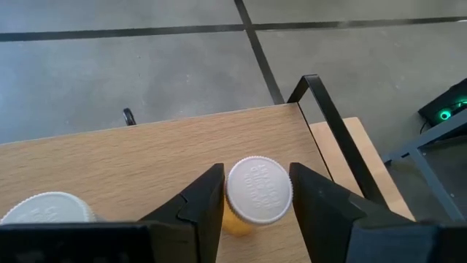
I'd like the distance from the camera to the upright white-capped yellow medicine bottle. 90 millimeters
Judging by the image, how wide do you think the upright white-capped yellow medicine bottle is? 25 millimeters
Based on this photo, what's the distance between the upright white-capped yellow medicine bottle near [256, 191] and the raised light-wood shelf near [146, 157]? 90 millimeters
I'd like the distance from the camera to the raised light-wood shelf. 151 millimeters
